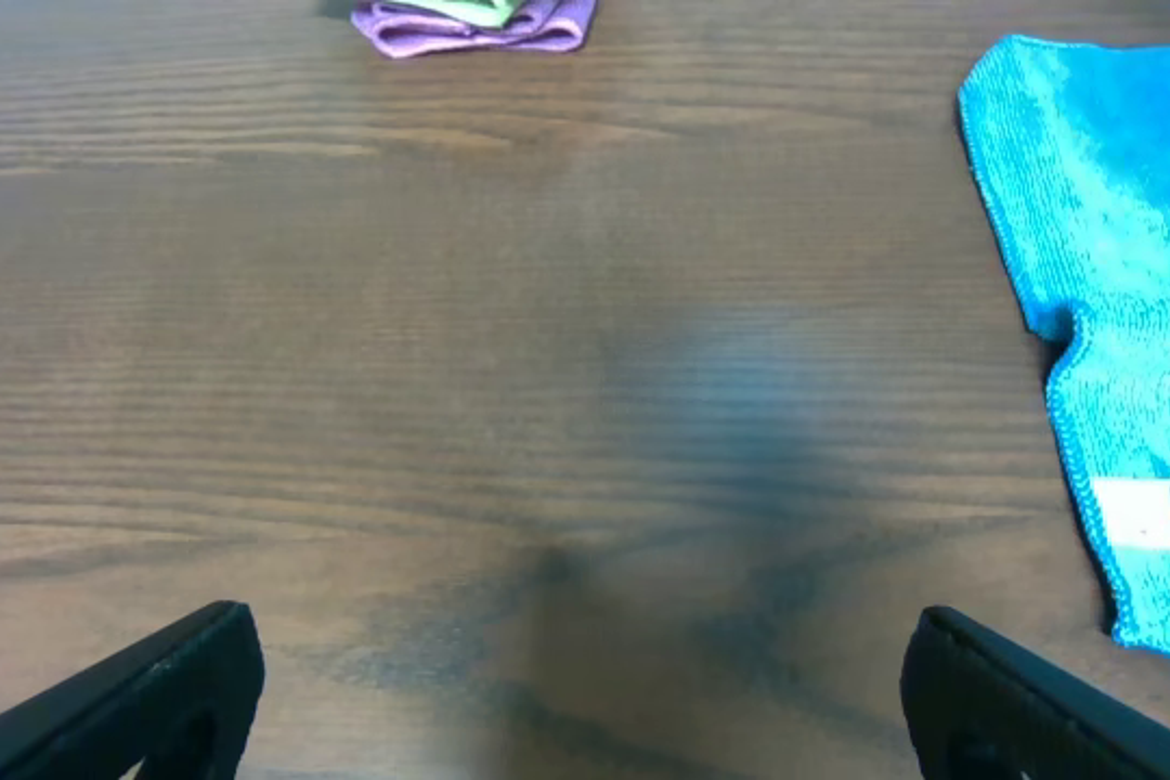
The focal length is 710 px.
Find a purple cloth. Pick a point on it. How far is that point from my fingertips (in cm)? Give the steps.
Where the fingertips would meet: pixel (569, 640), depth ≈ 9.5 cm
Purple cloth: pixel (423, 40), depth ≈ 34.2 cm
Ahead = object depth - fingertip depth = 34.2 - 9.5 = 24.7 cm
Right of the fingertips ≈ -7.4 cm
Down from the fingertips ≈ -20.6 cm
Distance = √(ahead² + right² + down²) = √(24.7² + (-7.4)² + (-20.6)²) = 33.0 cm
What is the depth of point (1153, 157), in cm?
28.2
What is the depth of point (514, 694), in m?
0.200
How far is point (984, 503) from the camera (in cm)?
21.9
